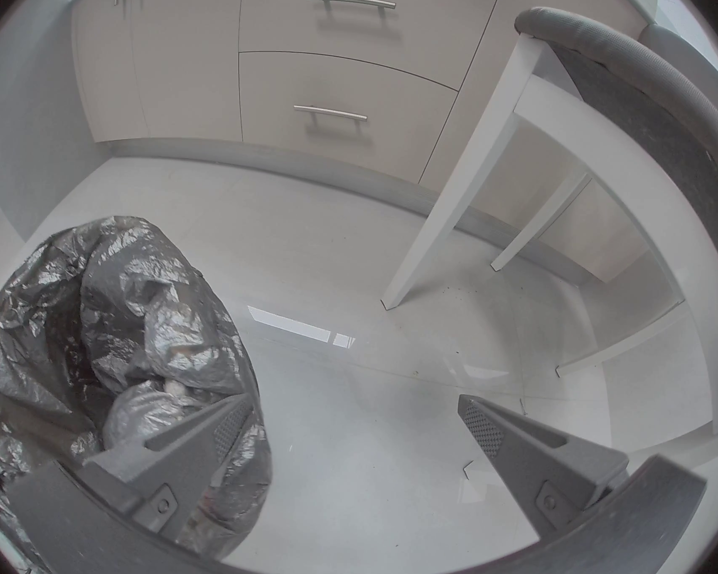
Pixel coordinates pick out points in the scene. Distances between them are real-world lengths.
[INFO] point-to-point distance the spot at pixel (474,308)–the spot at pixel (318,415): 15.5 in
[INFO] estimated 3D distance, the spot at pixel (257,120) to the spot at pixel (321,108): 6.8 in
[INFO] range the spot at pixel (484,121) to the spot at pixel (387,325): 13.1 in
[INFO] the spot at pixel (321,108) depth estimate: 14.2 in
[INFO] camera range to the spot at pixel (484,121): 6.1 in
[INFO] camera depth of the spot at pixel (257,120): 15.9 in
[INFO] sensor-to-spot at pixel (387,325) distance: 15.5 in
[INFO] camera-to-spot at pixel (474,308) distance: 18.3 in
